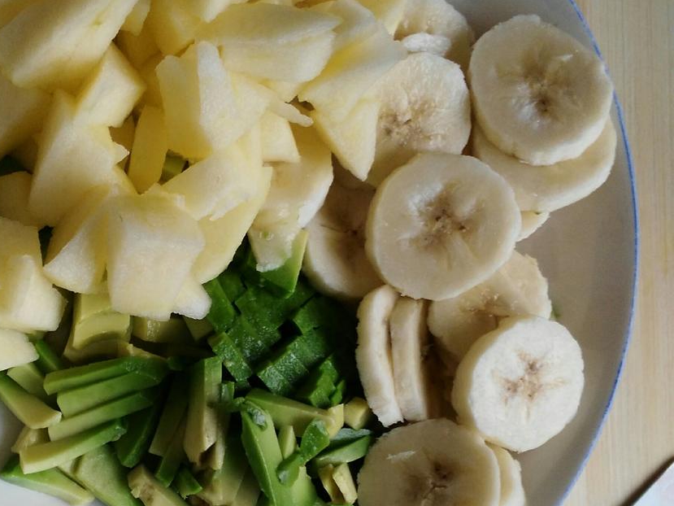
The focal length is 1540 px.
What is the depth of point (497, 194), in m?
0.366
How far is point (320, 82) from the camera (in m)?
0.340
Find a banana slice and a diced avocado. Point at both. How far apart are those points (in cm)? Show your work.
Banana slice: pixel (539, 90), depth ≈ 37.0 cm
Diced avocado: pixel (105, 372), depth ≈ 34.9 cm
Gap across the image ≈ 12.3 cm
Depth gap = 37.0 − 34.9 = 2.1 cm
Straight-line distance = √(gap across the image² + depth gap²) = √(12.3² + 2.1²) = 12.5 cm
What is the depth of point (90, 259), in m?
0.329
